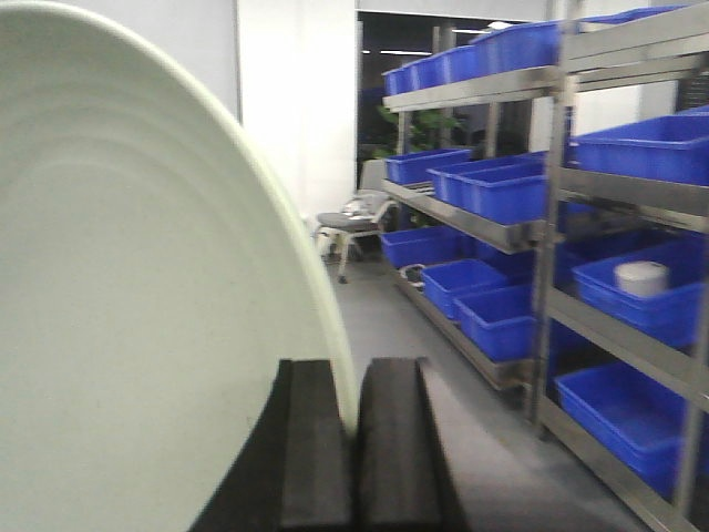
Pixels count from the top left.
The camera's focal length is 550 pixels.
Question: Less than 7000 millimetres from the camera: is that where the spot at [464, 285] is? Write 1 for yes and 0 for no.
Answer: 1

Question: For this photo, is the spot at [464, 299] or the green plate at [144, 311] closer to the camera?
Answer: The green plate at [144, 311]

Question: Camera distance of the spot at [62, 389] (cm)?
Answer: 16.0 centimetres

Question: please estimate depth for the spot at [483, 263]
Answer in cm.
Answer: 288.6 centimetres

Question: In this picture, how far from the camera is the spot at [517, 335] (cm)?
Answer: 215.7 centimetres

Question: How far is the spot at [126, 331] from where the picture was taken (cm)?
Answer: 15.3 centimetres

